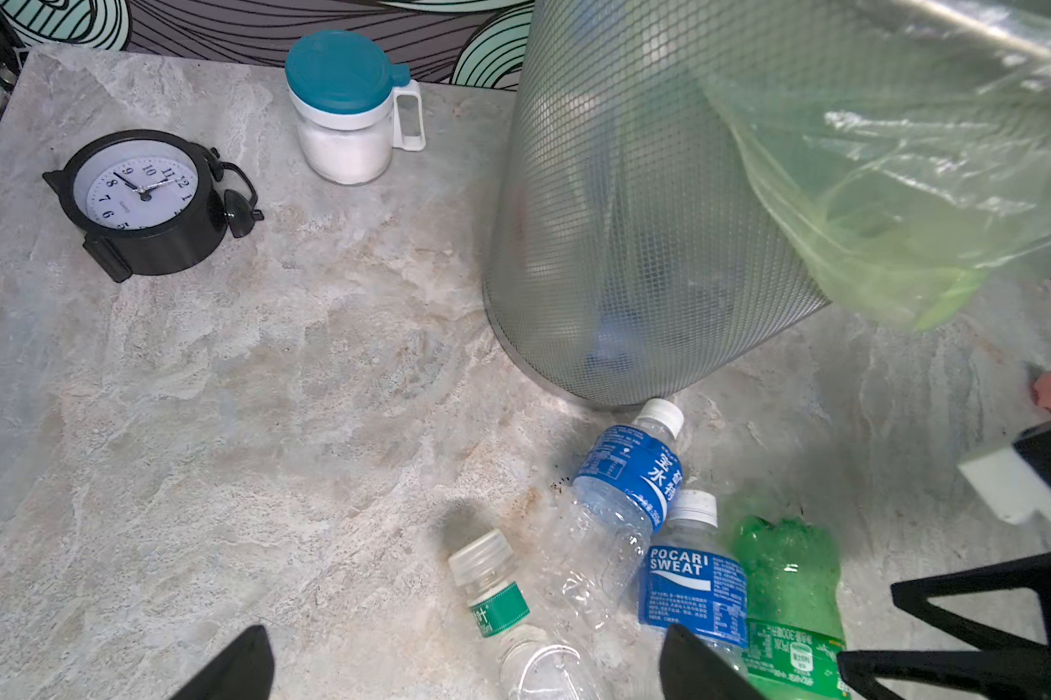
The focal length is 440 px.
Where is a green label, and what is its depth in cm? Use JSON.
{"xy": [790, 654], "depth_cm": 26.8}
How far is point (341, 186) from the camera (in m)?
0.413
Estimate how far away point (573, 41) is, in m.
0.180
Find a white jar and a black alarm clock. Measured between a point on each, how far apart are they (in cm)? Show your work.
White jar: at (346, 87), depth ≈ 34.8 cm
Black alarm clock: at (133, 187), depth ≈ 34.8 cm
Difference in the image plane ≈ 18.5 cm
Depth difference = 34.8 − 34.8 = 0.0 cm
Total distance = √(difference in the image plane² + depth difference²) = √(18.5² + 0.0²) = 18.5 cm
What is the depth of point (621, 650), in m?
0.307
